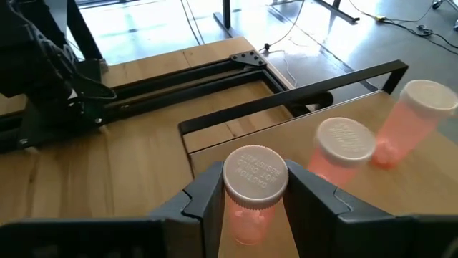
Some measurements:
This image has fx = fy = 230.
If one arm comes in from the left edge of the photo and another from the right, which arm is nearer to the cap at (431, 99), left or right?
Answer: right
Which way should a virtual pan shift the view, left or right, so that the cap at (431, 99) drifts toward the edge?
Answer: left
